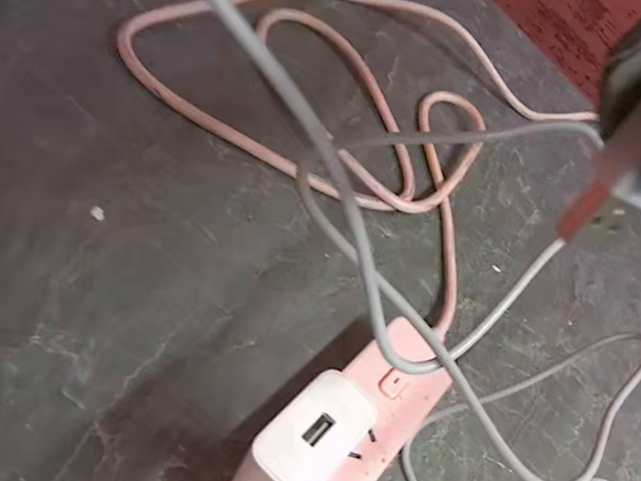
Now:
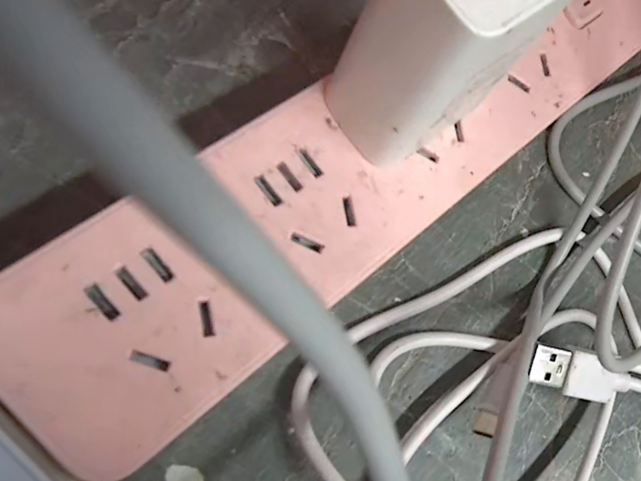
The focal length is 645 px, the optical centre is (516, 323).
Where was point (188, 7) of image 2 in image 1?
[113, 464]
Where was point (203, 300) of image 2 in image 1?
out of view
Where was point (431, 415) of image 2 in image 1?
out of view
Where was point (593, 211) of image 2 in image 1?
out of view
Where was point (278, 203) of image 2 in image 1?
out of view
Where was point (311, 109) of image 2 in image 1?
out of view
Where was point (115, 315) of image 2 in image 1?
out of view
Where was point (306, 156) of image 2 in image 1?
out of view
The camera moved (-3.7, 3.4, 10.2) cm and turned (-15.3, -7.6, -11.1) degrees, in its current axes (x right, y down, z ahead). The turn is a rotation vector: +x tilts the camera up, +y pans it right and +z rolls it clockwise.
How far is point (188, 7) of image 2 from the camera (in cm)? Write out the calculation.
Match in image 1: (113, 464)
Lens distortion: small, but non-square pixels can throw off triangulation
Estimated depth ≈ 18.0 cm
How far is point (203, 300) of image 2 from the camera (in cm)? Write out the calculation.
Match in image 1: out of view, so can't triangulate
Estimated depth ≈ 14.2 cm
